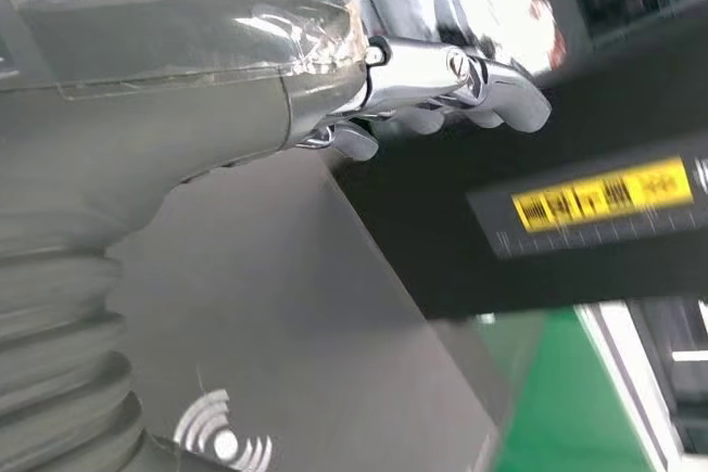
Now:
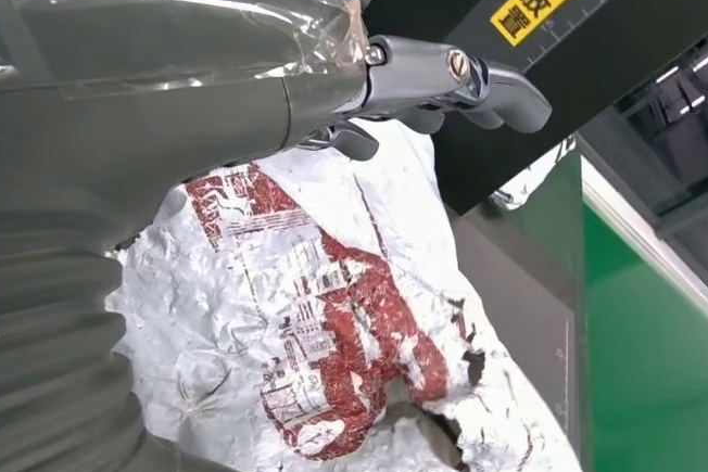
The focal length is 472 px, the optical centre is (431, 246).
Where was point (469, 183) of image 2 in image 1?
[444, 304]
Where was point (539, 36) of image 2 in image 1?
[552, 233]
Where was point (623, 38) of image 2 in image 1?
[623, 270]
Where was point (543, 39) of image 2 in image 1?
[555, 237]
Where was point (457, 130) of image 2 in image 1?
[449, 264]
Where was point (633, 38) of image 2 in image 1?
[632, 274]
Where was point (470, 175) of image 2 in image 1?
[448, 299]
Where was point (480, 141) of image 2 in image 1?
[466, 281]
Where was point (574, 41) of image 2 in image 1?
[580, 252]
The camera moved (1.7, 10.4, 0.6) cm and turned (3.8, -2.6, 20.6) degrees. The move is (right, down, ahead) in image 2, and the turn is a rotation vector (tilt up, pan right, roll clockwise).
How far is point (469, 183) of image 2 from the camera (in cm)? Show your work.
In image 1: (444, 304)
Lens distortion: small
With the camera's turn undone = (444, 304) rotated by (-3.8, 2.6, -20.6) degrees = (491, 323)
Parallax in y = 323 - 183 = 140 px
Pixels from centre = 323 - 246 = 77 px
Depth = (focal length * move down - pixels from centre * move ahead) / parallax = (472 * 10.4 - 77 * 0.6) / 140 = (4908.8 - 46.2) / 140 = 4862.6 / 140 = 34.7 cm
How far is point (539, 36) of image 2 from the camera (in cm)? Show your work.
In image 1: (552, 233)
Lens distortion: small
With the camera's turn undone = (552, 233) rotated by (-3.8, 2.6, -20.6) degrees = (567, 218)
Parallax in y = 218 - 36 = 182 px
Pixels from centre = 218 - 246 = -28 px
Depth = (focal length * move down - pixels from centre * move ahead) / parallax = (472 * 10.4 - (-28) * 0.6) / 182 = (4908.8 - (-16.8)) / 182 = 4925.6 / 182 = 27.1 cm
